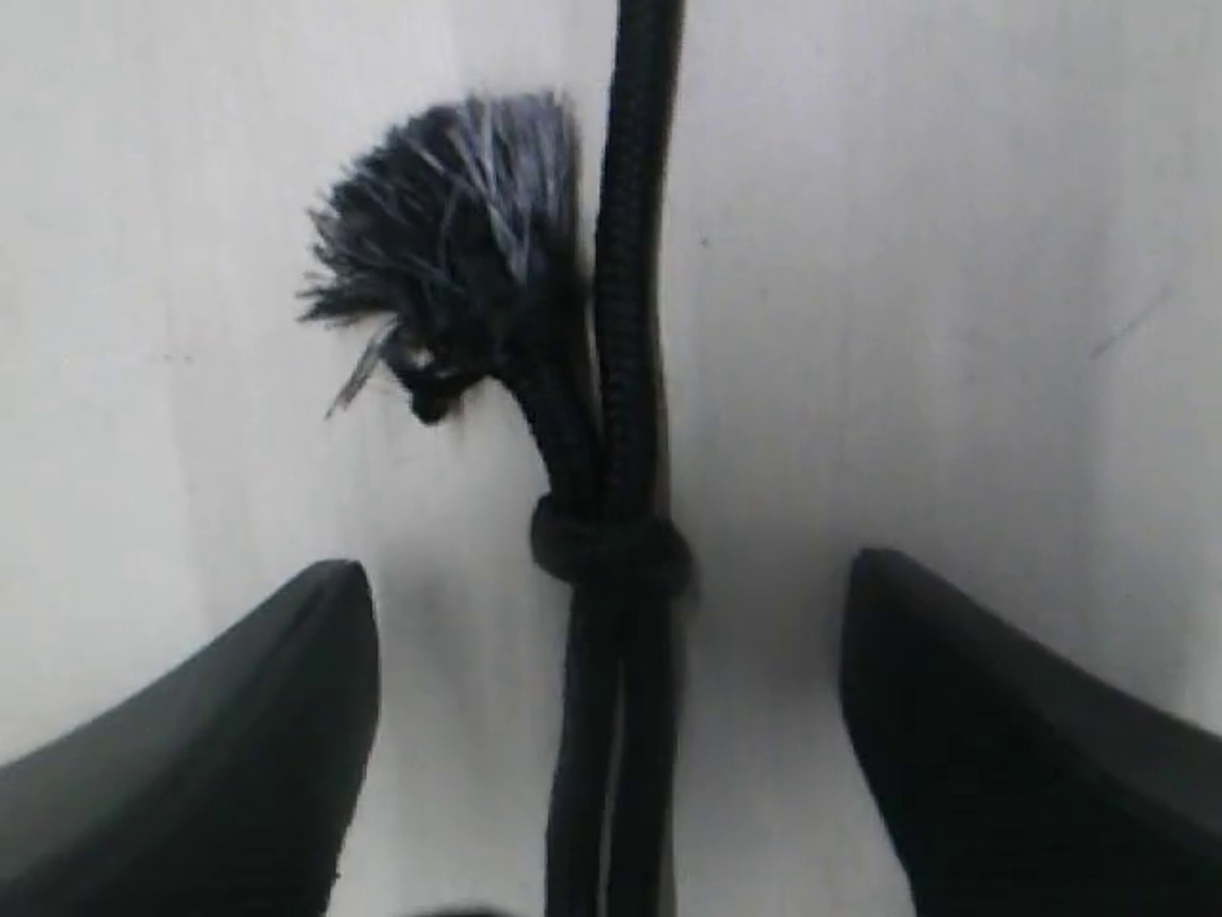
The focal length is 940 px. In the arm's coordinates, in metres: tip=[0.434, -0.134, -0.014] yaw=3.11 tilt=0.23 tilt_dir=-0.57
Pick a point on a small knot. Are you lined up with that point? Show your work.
Small knot: at (608, 545)
Going straight down, the gripper lands at: (630, 640)
Gap right in the picture ≈ -0.002 m
Gap up in the picture ≈ 0.014 m
Picture right, in the arm's axes = (cos(yaw), sin(yaw)) = (cos(3.11), sin(3.11)) = (-1.000, 0.032)
Picture up, in the arm's axes = (-sin(yaw), cos(yaw)) = (-0.032, -1.000)
Move = gap right × picture right + gap up × picture up = -0.002 × (-1.000, 0.032) + 0.014 × (-0.032, -1.000) = (0.002, -0.014) m
Goal = tip + move = (0.434, -0.134) + (0.002, -0.014) = (0.436, -0.148) m
Length of the move = √(0.002² + (-0.014)²) = 0.014 m
Lined up (within 0.02 m)? 0.014 < 0.02, so yes
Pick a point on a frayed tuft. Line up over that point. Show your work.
Frayed tuft: at (449, 228)
Going straight down, the gripper lands at: (630, 640)
Gap right in the picture ≈ -0.023 m
Gap up in the picture ≈ 0.053 m
Picture right, in the arm's axes = (cos(yaw), sin(yaw)) = (cos(3.11), sin(3.11)) = (-1.000, 0.032)
Picture up, in the arm's axes = (-sin(yaw), cos(yaw)) = (-0.032, -1.000)
Move = gap right × picture right + gap up × picture up = -0.023 × (-1.000, 0.032) + 0.053 × (-0.032, -1.000) = (0.021, -0.054) m
Goal = tip + move = (0.434, -0.134) + (0.021, -0.054) = (0.455, -0.188) m
Length of the move = √(0.021² + (-0.054)²) = 0.058 m
Lined up before moving (within 0.02 m)? 0.058 ≥ 0.02, so no
